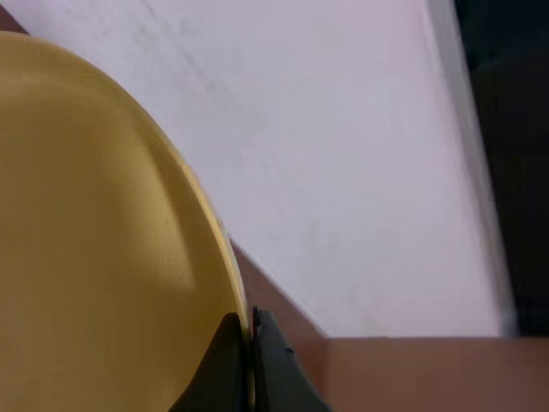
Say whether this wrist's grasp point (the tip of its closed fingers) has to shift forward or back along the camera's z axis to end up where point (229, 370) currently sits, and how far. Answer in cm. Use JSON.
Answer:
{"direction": "back", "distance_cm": 3.0}

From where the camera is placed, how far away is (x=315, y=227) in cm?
57.7

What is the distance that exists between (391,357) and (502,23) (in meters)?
0.709

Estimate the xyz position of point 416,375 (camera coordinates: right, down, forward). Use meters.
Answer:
(0.294, 0.354, 0.802)

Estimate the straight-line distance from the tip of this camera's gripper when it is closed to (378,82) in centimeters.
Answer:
33.7

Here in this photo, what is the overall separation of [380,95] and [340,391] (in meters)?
0.704

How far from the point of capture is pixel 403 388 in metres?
0.799

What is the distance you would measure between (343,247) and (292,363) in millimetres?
555

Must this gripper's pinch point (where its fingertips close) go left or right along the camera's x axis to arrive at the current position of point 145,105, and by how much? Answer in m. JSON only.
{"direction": "left", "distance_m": 0.143}

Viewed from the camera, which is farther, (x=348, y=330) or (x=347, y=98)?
(x=348, y=330)

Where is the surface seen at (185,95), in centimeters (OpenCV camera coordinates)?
(-9.9, -12.3, 40.6)

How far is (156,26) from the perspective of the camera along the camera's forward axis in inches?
13.59

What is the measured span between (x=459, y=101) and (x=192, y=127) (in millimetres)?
287

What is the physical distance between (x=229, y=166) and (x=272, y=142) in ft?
0.249

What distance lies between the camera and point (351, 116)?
40.7 centimetres

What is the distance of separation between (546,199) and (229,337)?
550 millimetres

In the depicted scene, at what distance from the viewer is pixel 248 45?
1.153 feet

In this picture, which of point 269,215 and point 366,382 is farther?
point 366,382

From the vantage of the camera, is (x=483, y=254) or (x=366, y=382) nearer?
(x=483, y=254)

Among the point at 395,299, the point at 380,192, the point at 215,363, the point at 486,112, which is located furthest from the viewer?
the point at 395,299

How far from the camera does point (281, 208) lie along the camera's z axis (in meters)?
0.551

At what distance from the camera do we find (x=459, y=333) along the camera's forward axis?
80.8 cm

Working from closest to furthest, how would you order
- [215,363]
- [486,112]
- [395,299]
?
1. [215,363]
2. [486,112]
3. [395,299]

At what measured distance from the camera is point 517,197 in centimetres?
49.7

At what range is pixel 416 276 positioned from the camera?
65.1 cm

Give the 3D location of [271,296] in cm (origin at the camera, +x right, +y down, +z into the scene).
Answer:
(-0.7, 17.7, 72.5)

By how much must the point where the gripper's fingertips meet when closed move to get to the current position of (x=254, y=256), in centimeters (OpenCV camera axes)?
(-2.8, 5.8, 58.0)
